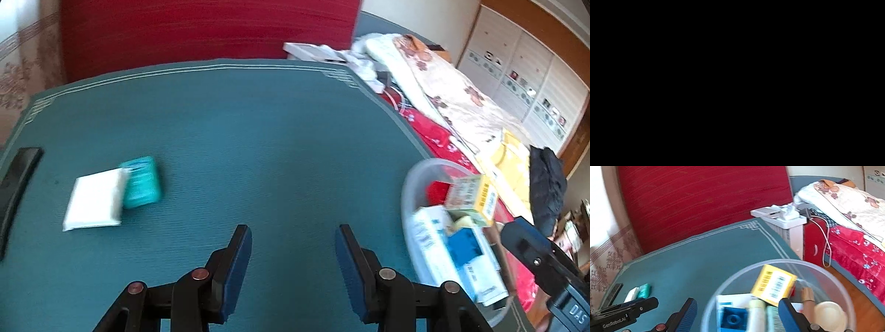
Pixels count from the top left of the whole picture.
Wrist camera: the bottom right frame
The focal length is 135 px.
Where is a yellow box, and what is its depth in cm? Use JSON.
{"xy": [772, 288], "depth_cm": 15.8}
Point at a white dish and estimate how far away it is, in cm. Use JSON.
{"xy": [830, 316], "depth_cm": 13.9}
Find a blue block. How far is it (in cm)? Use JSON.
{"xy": [733, 319], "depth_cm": 15.1}
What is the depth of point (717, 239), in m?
0.475
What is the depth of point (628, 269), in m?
0.494
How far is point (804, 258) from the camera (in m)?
0.978
